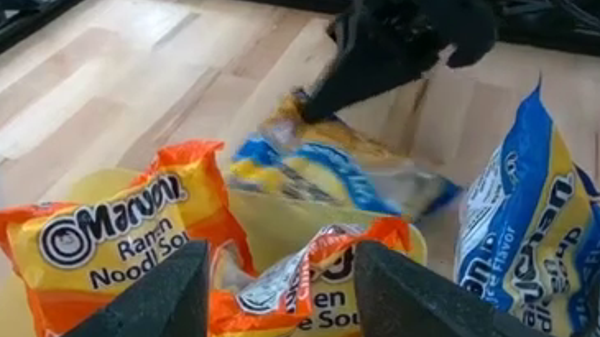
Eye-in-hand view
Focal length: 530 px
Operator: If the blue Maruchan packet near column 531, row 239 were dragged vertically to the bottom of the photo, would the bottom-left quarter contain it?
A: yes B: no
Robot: B
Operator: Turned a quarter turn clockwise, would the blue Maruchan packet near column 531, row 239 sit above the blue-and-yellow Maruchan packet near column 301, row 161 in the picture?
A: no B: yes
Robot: A
